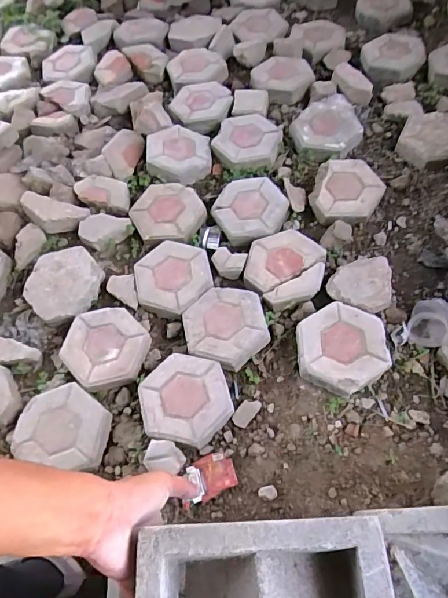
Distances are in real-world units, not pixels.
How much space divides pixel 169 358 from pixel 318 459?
40.7cm

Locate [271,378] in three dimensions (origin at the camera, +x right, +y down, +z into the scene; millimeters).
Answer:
(113, 191, 1067)

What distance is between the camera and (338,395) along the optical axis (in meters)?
1.011

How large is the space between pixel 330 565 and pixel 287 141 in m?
1.281

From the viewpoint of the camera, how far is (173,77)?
1.647 meters

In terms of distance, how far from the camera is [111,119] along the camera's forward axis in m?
1.525

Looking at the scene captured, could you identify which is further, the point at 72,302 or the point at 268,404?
the point at 72,302

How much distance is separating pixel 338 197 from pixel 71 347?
81.4 cm

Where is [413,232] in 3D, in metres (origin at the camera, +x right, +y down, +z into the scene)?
(0.520, -0.183, 1.222)

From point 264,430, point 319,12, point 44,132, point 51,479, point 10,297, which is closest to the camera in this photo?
point 51,479

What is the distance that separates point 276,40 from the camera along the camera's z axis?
1.706 metres

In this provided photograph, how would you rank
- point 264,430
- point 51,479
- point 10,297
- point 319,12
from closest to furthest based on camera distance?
point 51,479 → point 264,430 → point 10,297 → point 319,12

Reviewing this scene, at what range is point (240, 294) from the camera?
1145 millimetres

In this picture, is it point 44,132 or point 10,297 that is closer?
point 10,297

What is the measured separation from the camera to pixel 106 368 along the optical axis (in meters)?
1.066

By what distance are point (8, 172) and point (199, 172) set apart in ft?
1.924

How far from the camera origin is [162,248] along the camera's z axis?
4.020 ft

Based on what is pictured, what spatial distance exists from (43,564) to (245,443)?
0.461 m

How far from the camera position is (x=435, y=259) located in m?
1.166

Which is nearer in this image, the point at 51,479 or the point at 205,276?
the point at 51,479

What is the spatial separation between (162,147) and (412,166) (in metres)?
0.759

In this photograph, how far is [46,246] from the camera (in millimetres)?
1276

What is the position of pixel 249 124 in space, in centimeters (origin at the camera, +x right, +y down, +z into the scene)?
(8.4, -57.1, 145.6)
